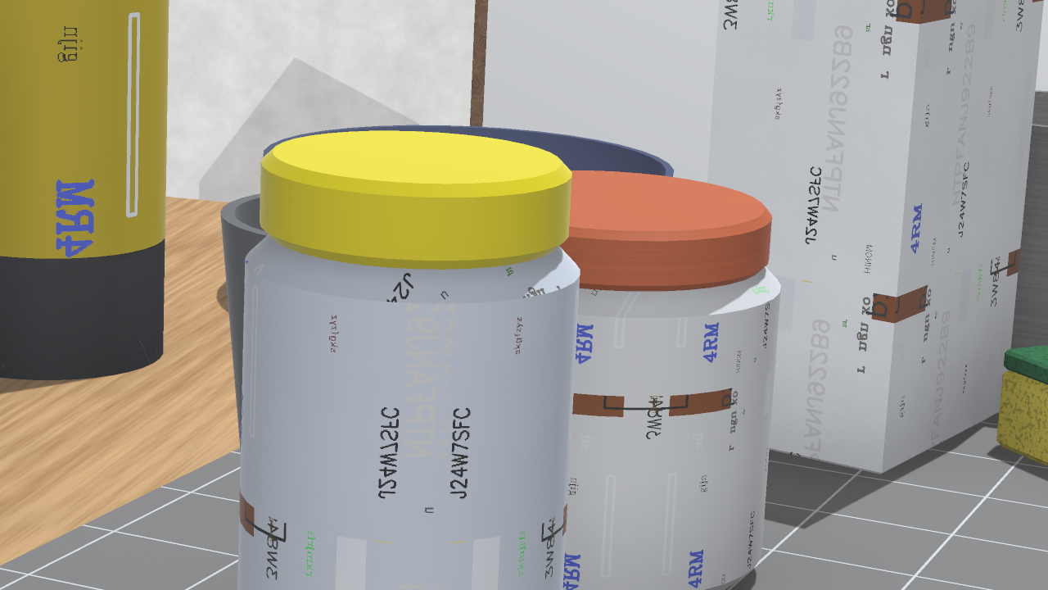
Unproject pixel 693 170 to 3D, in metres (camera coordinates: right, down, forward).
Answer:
(0.172, -0.126, 2.581)

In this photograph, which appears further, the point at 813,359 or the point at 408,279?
the point at 813,359

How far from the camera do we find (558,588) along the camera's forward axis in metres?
0.469

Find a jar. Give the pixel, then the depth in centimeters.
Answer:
(408, 366), 43.6 centimeters

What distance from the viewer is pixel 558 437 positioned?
45.8 cm

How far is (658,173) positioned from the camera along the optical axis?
95.7cm

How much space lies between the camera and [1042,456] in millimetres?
768

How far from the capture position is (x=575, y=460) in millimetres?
613

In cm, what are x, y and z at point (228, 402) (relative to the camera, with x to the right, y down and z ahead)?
(-9.3, 3.4, 79.9)

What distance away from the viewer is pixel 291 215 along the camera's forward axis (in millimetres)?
442

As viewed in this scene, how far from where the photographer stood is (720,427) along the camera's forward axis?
0.621m

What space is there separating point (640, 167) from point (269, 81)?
3.084 meters

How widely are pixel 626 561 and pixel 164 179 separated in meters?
0.280

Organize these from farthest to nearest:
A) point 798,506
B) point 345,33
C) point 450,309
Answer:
point 345,33, point 798,506, point 450,309

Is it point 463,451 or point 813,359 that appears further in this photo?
point 813,359

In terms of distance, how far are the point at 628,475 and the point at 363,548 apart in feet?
0.584

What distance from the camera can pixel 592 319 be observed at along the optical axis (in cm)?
60.5

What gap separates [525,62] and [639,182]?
194.2 cm
